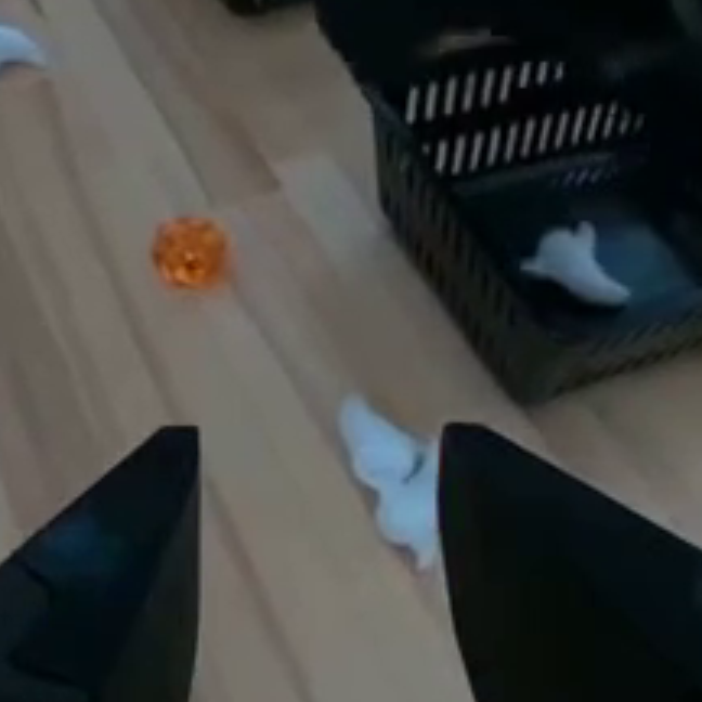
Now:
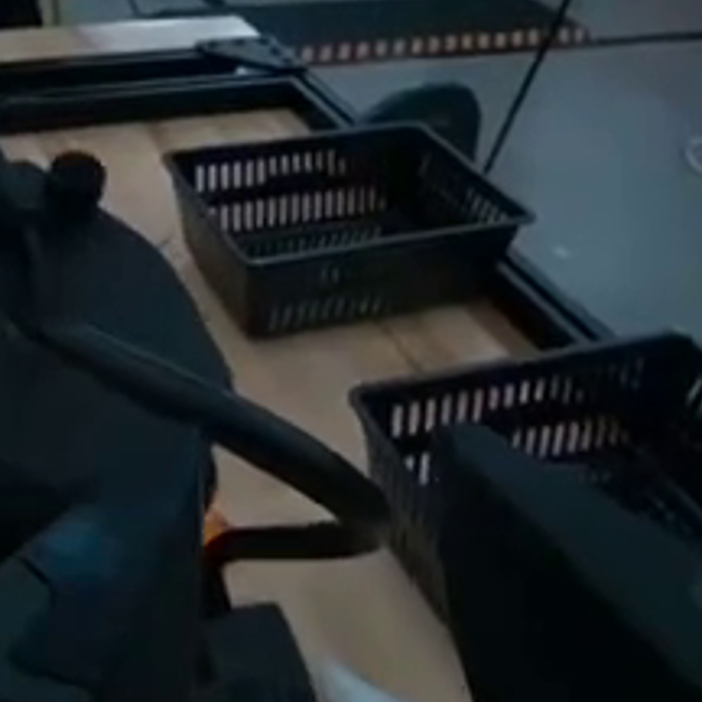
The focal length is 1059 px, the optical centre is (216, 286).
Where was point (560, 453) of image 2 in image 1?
[593, 140]
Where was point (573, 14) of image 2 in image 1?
out of view
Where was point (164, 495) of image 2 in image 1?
on the gripper
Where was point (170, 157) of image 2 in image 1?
out of view
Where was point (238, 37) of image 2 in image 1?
out of view
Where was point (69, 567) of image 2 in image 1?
on the gripper
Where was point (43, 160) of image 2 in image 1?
out of view
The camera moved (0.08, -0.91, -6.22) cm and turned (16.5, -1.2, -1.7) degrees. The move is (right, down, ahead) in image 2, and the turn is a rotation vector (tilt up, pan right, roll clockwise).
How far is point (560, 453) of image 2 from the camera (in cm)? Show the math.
Match in image 1: (593, 140)
Lens distortion: small
With the camera's turn undone = (593, 140) rotated by (-16.5, 1.2, 1.7) degrees = (619, 459)
Shift in x = 619 - 560 = 59 px
Pixels from centre = 619 - 216 = 403 px
Depth = (focal length × move right - pixels from centre × move ahead) / shift = (1059 × 0.08 - 403 × (-6.22)) / 59 = (84.72 - (-2506.66)) / 59 = 2591.38 / 59 = 43.9 cm
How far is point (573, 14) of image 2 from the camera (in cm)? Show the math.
Match in image 1: out of view, so can't triangulate
Depth ≈ 346.2 cm
